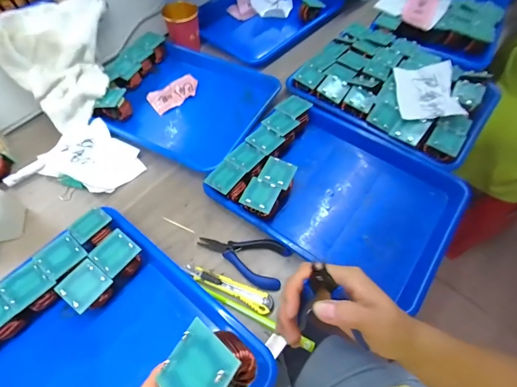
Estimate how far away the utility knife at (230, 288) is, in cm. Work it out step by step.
Edge pixels: (188, 264), (273, 309)
True size across the line of sight ≈ 12.3 cm
Size in pixels = sqrt((273 - 188)^2 + (309 - 264)^2) = 96 px
Focal length ≈ 300 px
Depth = focal length * true size / size in pixels = 300 * 12.3 / 96 = 38.4 cm
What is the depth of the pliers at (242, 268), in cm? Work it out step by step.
Edge pixels: (199, 237), (279, 290)
True size across the line of sight ≈ 12.9 cm
Size in pixels = sqrt((279 - 199)^2 + (290 - 237)^2) = 96 px
Depth = focal length * true size / size in pixels = 300 * 12.9 / 96 = 40.3 cm
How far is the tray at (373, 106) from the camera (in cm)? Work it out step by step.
Edge pixels: (311, 57), (475, 140)
True size across the line of sight ≈ 33.4 cm
Size in pixels = sqrt((475 - 311)^2 + (140 - 57)^2) = 184 px
Depth = focal length * true size / size in pixels = 300 * 33.4 / 184 = 54.5 cm
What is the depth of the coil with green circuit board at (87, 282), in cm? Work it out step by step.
Edge pixels: (100, 269), (66, 303)
True size across the line of sight ≈ 5.8 cm
Size in pixels = sqrt((100 - 66)^2 + (303 - 269)^2) = 48 px
Depth = focal length * true size / size in pixels = 300 * 5.8 / 48 = 36.2 cm
